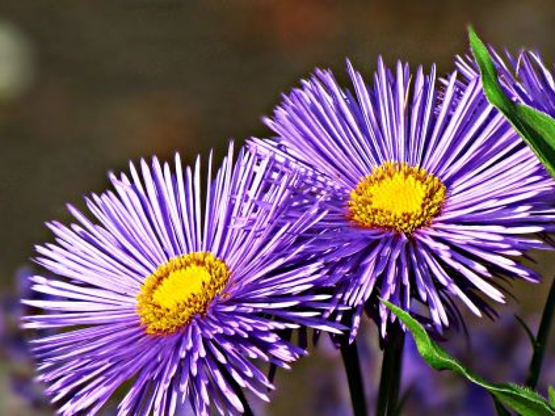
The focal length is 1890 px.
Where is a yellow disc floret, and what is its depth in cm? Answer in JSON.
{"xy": [396, 198], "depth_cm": 28.7}
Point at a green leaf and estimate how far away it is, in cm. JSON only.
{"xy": [546, 139], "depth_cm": 26.5}
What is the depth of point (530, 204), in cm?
27.8
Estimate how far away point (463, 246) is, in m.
0.276
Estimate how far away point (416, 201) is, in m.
0.289
